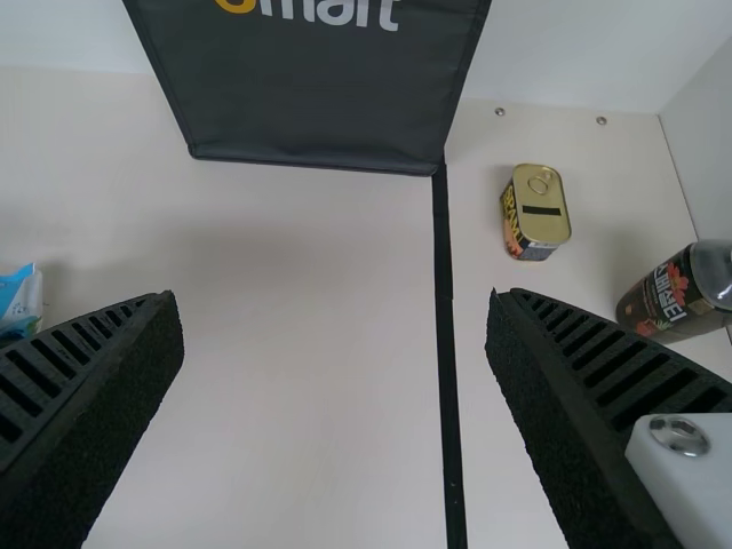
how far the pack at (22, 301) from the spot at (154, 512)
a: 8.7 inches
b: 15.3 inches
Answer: a
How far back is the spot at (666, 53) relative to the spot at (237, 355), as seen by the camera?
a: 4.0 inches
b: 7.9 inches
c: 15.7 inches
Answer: a
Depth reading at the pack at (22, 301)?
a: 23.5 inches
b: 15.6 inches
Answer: b
